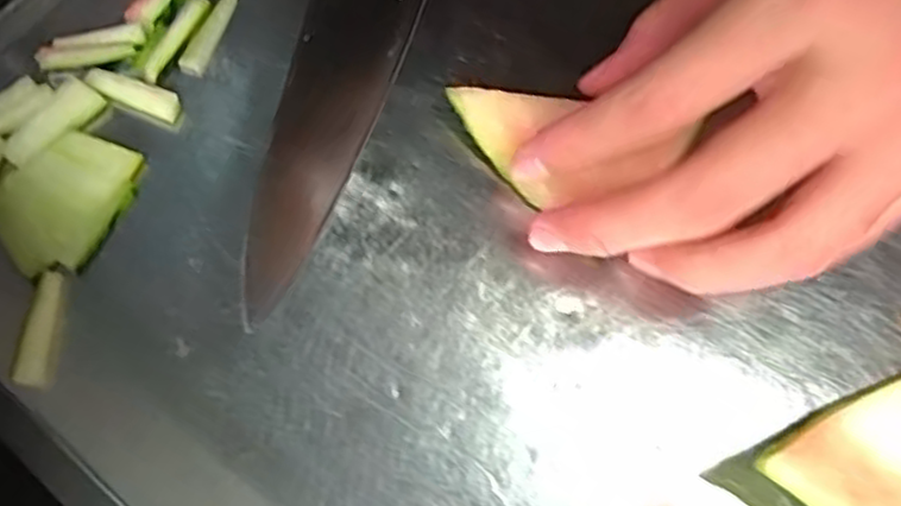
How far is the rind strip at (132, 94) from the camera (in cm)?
27.1
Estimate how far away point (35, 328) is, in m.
0.24
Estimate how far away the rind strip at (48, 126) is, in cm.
26.7
